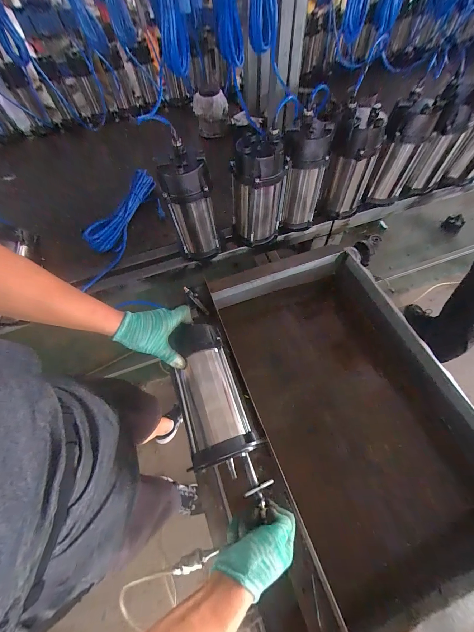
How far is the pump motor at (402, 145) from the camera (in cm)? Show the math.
Opposite edges: (424, 96), (367, 205)
Real size ≈ 35.9 cm
Size in the image = √((424 − 367)² + (205 − 96)²) = 123 px
Focal length ≈ 250 px
Distance from the camera = focal length × real size / size in the image = 250 × 35.9 / 123 = 73.0 cm
